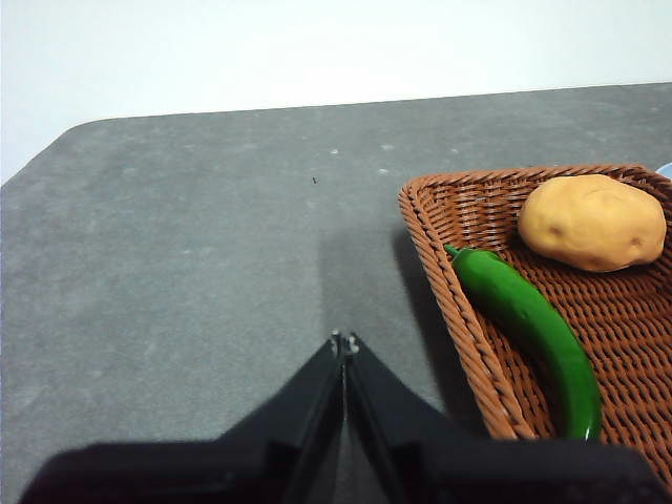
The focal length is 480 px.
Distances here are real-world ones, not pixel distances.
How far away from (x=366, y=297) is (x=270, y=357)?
0.082 metres

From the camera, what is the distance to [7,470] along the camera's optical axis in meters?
0.230

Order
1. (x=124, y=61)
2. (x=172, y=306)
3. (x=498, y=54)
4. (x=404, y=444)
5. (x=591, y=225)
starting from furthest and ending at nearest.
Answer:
(x=498, y=54), (x=124, y=61), (x=172, y=306), (x=591, y=225), (x=404, y=444)

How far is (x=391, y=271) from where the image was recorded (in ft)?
1.180

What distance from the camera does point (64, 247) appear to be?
403mm

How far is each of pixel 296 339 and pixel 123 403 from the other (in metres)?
0.102

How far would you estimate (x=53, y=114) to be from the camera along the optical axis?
27.42 inches

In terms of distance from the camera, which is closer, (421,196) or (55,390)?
(55,390)

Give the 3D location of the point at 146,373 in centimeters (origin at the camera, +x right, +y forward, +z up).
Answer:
(-11.6, 28.1, -7.1)

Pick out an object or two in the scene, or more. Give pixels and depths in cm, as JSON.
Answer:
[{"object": "wicker basket", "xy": [467, 314], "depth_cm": 23.0}]

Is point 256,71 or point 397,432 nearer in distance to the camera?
point 397,432

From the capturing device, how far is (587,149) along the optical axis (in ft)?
1.790

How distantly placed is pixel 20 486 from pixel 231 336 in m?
0.128

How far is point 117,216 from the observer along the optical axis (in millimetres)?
446

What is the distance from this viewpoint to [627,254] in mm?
302

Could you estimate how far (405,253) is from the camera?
0.380 m

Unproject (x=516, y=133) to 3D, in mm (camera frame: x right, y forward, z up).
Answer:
(214, 596, 148)

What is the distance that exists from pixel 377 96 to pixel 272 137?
0.668 feet
